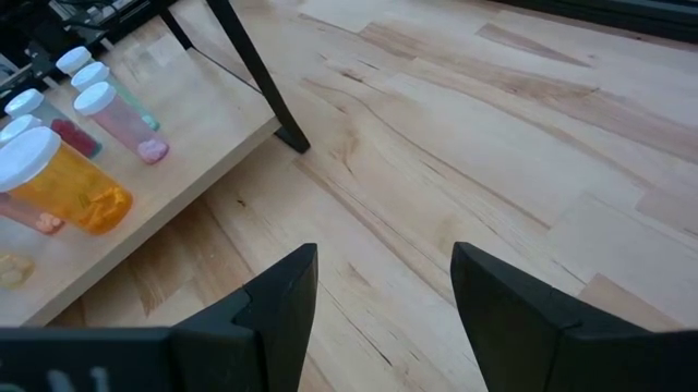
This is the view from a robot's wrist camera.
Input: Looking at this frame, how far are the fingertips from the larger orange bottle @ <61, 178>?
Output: 0.214m
